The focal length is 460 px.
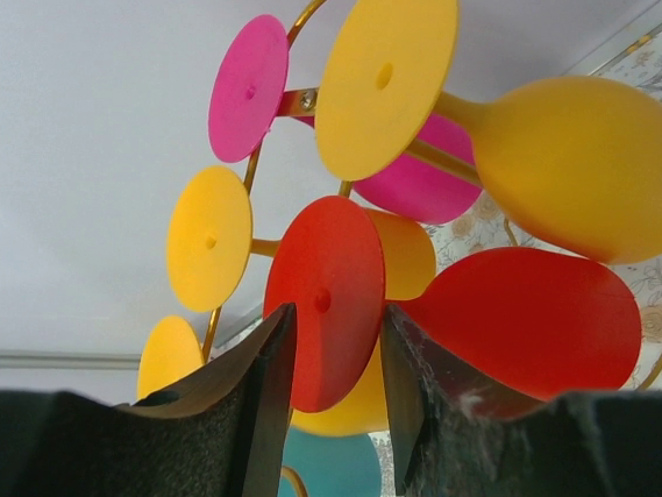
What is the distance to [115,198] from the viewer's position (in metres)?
0.547

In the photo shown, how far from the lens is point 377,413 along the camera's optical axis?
28.4cm

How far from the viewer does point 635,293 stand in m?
0.375

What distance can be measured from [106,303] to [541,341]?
76.4cm

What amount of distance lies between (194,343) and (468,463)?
186mm

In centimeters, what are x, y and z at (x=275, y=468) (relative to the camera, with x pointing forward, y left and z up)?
(9.9, 1.2, -4.8)

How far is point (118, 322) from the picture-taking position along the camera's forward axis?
872 millimetres

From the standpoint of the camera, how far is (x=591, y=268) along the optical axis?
0.709 feet

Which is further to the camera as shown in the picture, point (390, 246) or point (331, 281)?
point (390, 246)

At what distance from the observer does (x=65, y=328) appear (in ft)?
2.821

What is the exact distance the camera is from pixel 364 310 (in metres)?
0.141

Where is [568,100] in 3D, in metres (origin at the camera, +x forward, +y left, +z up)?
(0.174, -0.092, 0.057)

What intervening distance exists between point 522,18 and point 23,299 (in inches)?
31.31

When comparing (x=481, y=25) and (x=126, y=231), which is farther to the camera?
(x=126, y=231)

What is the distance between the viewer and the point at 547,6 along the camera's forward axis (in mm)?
411

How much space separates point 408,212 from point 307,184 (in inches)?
12.76

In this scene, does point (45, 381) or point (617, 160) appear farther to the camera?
point (45, 381)

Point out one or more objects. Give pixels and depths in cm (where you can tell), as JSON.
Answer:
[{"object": "rack", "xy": [301, 100], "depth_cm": 19.8}, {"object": "red glass", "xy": [522, 317]}, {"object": "yellow glass", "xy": [581, 171]}]
